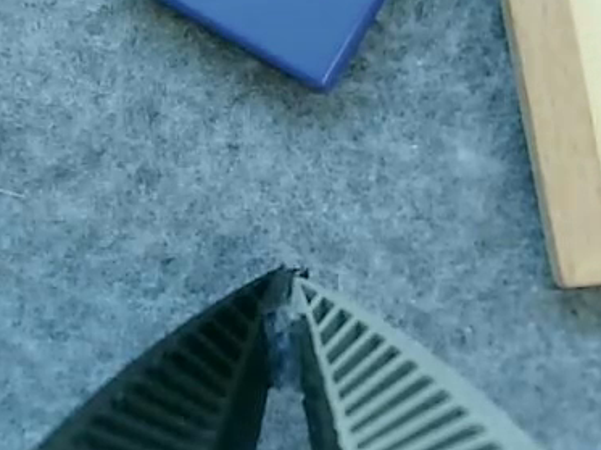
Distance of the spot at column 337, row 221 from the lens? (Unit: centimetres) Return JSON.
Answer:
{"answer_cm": 13.3}
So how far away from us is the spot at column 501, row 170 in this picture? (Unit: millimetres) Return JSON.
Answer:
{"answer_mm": 129}
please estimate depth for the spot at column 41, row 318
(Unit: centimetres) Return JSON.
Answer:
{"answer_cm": 14.0}
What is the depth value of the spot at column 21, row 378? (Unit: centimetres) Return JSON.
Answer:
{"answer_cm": 14.1}
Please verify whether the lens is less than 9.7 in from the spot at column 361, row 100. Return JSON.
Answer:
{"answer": true}
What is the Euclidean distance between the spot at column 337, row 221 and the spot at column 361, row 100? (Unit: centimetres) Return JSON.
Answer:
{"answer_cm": 2.3}
